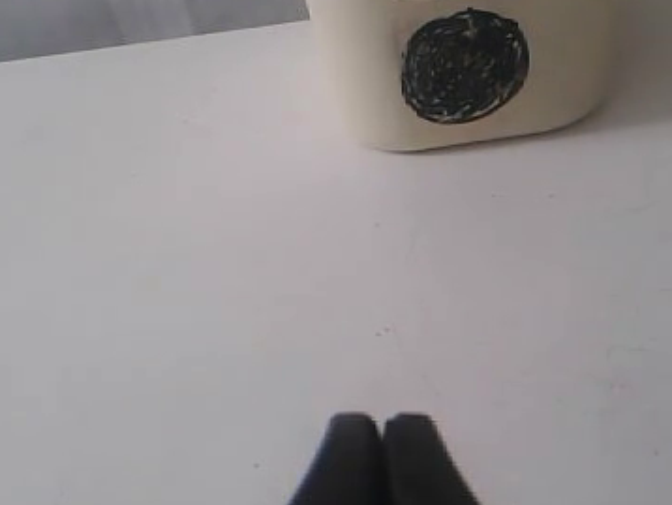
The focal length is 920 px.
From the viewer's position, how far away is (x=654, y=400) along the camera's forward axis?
1.108 feet

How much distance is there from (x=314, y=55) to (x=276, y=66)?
2.8 centimetres

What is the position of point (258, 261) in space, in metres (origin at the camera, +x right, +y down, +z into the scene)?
(-0.038, 0.005, 0.456)

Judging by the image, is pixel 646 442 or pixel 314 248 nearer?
pixel 646 442

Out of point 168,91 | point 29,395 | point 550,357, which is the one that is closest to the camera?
point 550,357

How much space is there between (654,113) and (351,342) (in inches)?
9.21

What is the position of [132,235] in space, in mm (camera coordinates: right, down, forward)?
(-108, -9, 496)

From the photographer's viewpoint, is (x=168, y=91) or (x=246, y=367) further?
(x=168, y=91)

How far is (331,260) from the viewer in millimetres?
446

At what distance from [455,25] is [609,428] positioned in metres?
0.218

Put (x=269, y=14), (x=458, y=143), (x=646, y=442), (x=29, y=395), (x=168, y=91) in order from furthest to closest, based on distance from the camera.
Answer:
(x=269, y=14) → (x=168, y=91) → (x=458, y=143) → (x=29, y=395) → (x=646, y=442)

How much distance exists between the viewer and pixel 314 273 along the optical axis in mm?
439

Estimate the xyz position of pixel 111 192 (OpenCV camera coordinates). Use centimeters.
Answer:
(-12.9, -3.5, 53.8)

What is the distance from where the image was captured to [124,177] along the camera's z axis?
550 millimetres

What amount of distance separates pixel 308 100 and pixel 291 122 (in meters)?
0.031

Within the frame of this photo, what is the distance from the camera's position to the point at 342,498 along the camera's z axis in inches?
3.66

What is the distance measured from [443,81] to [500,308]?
0.455ft

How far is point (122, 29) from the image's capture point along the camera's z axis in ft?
2.579

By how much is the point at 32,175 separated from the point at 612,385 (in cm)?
37.9

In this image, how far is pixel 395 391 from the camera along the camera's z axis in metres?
0.364

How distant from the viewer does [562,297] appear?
39.4 cm

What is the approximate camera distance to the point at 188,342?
0.413 meters
